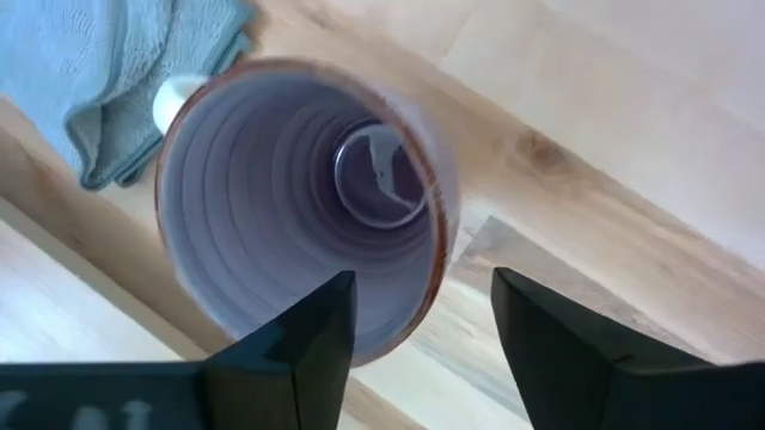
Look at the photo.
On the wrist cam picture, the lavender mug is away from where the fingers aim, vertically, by 0.01 m up.
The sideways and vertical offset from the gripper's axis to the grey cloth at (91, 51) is 0.16 m to the left and 0.07 m up.
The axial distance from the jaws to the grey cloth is 0.12 m.
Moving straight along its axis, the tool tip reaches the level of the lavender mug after 0.07 m.
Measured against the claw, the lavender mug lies left.
